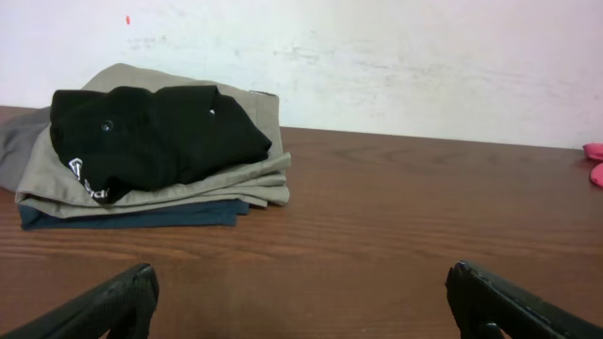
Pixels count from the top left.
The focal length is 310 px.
distance from camera to the black shirt at pixel (152, 141) (cm) = 34.1
depth of the khaki garment at pixel (268, 179) (cm) = 37.6
additional distance the point at (563, 208) beyond the navy garment at pixel (140, 217) (cm) = 16.4
